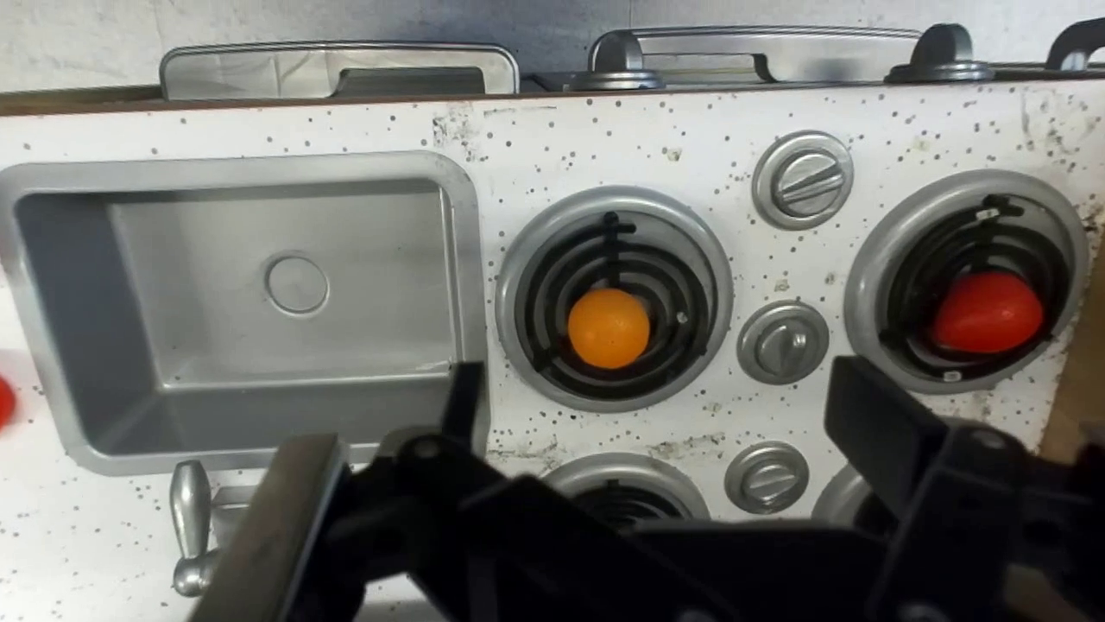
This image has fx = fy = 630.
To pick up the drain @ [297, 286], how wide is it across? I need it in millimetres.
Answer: 42 millimetres
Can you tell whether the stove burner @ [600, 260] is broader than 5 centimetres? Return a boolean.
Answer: True
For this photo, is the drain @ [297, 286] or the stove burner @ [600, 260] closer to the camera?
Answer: The stove burner
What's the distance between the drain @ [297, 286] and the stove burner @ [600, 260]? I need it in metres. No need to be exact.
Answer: 0.21 metres
